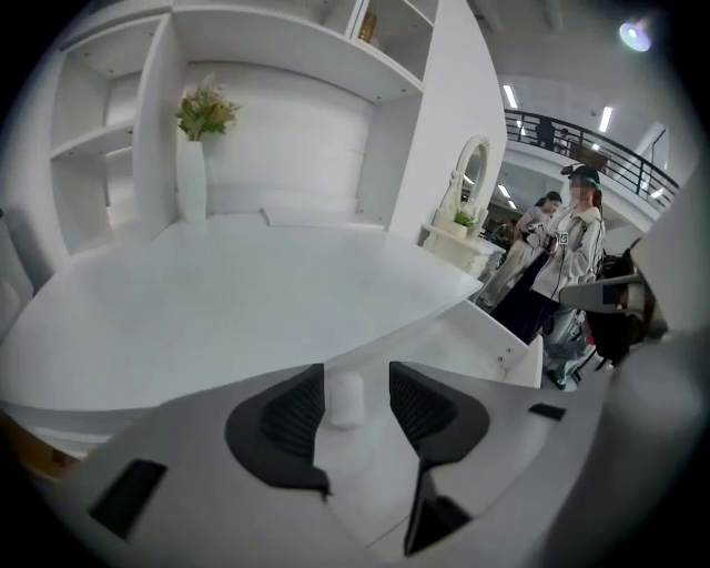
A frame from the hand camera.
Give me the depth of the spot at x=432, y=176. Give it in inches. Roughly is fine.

roughly 34 inches

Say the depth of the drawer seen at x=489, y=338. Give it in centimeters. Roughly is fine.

roughly 33 centimeters

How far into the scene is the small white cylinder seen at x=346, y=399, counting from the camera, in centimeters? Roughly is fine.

roughly 18 centimeters

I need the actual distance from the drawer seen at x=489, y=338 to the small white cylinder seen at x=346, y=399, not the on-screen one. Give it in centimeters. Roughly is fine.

roughly 37 centimeters

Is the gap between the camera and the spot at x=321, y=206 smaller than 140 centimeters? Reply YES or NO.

YES

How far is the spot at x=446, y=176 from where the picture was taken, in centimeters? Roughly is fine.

roughly 95 centimeters

